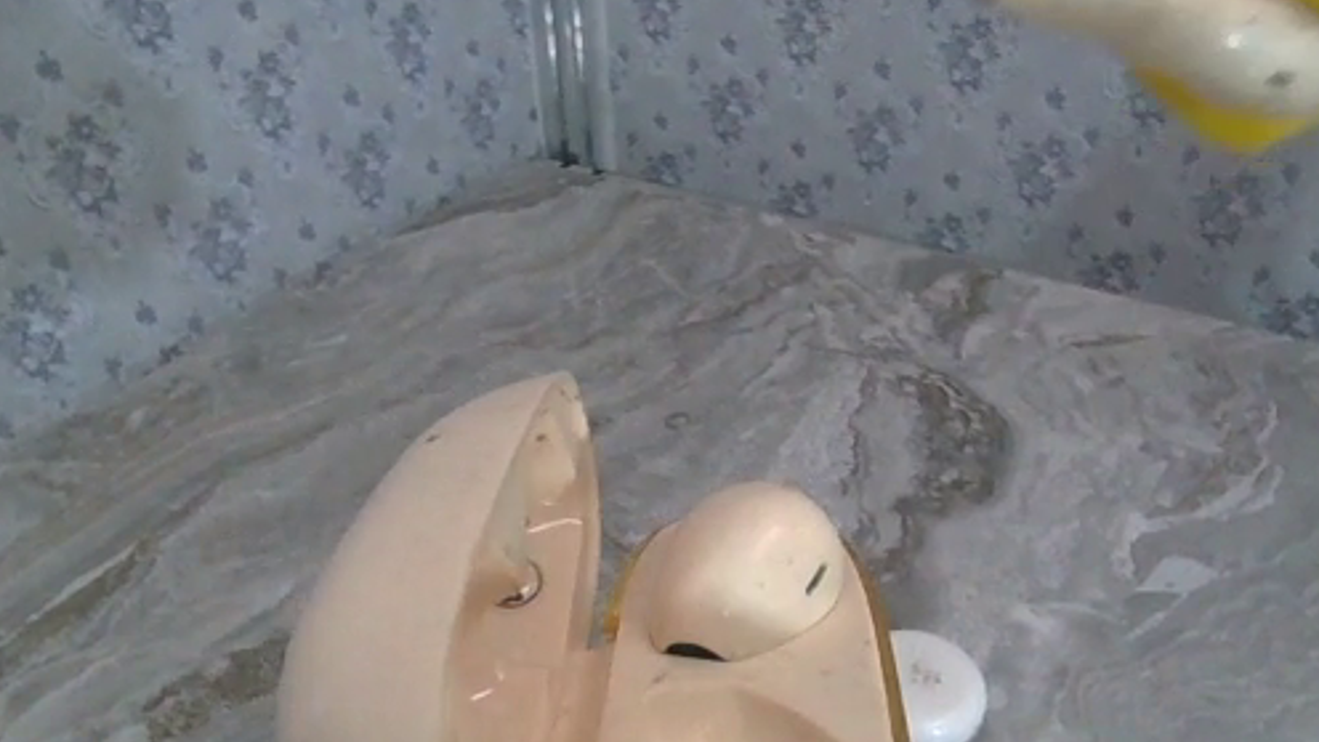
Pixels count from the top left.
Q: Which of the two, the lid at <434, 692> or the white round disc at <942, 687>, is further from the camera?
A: I think the white round disc.
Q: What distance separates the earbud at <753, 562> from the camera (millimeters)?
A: That's 80 mm.
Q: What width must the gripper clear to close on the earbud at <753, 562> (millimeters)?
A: Approximately 14 mm.
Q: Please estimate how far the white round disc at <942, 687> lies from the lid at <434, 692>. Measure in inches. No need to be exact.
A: About 13 in apart.
